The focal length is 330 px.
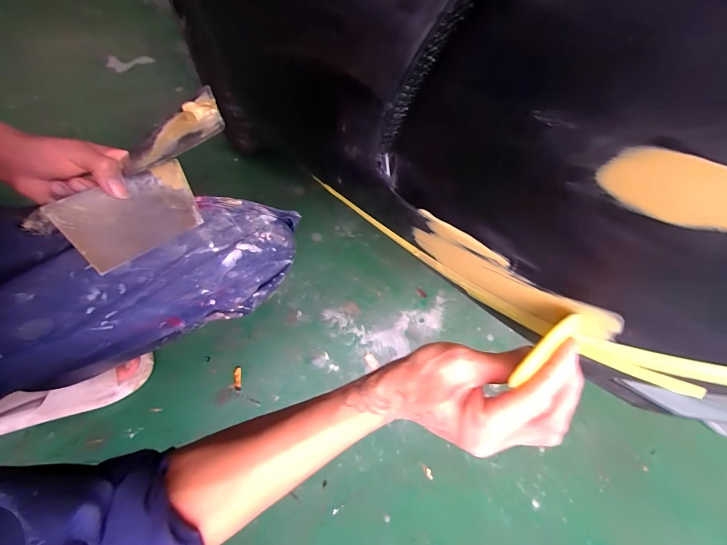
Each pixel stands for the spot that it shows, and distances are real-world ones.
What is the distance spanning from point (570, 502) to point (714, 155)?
0.556 meters

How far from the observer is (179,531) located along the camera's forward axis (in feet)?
0.723

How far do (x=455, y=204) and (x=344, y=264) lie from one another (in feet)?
1.498

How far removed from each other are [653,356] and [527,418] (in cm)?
9.4

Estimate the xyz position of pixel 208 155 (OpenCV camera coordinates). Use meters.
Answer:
(-0.391, -0.295, 0.843)

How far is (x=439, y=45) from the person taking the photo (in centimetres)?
17.6

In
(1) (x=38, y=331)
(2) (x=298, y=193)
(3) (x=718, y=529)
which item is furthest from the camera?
(2) (x=298, y=193)

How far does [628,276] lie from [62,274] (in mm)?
456

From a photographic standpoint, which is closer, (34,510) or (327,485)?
(34,510)

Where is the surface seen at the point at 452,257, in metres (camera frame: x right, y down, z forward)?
(0.078, -0.013, 0.290)

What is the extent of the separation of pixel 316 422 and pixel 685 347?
24.7cm

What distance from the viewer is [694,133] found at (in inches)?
4.58

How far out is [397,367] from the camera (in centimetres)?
25.9

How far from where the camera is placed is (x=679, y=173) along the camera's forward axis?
0.128m

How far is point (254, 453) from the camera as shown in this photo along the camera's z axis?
252 mm

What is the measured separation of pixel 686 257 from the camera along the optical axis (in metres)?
0.148

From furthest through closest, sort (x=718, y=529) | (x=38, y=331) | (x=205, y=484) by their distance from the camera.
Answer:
(x=718, y=529) > (x=38, y=331) > (x=205, y=484)

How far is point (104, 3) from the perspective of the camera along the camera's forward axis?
1.301 m

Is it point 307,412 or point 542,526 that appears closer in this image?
point 307,412

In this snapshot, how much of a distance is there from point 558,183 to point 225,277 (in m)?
0.366

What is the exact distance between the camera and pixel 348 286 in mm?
670

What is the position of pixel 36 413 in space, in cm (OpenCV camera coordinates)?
(-49.1, 21.2, 50.1)

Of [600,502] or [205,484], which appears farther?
[600,502]
